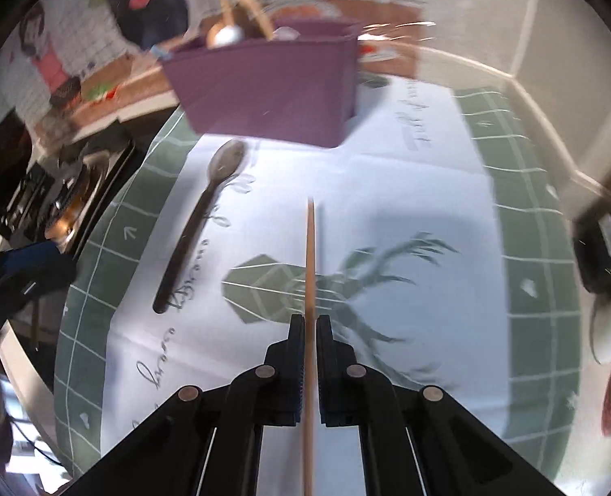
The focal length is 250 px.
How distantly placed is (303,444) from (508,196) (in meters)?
0.25

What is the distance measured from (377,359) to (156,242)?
193 mm

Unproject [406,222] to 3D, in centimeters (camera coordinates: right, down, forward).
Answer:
(7.4, -1.9, 17.2)

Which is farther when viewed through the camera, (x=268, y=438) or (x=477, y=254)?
(x=477, y=254)

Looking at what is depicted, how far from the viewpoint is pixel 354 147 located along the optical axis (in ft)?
0.69

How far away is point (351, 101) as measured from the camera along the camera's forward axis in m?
0.20

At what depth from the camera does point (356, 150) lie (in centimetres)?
20.8

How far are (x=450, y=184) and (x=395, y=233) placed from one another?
2.98 inches

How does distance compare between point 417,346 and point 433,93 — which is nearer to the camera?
point 417,346

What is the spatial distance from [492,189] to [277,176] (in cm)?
19.2

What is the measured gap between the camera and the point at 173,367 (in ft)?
0.45

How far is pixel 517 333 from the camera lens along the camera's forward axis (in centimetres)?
12.1

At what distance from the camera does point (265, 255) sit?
0.563 ft

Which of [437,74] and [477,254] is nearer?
[477,254]

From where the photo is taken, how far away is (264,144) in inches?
8.80

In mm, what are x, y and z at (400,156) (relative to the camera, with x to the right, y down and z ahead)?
(84, -82, 201)

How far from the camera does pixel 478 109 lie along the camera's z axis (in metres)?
0.22
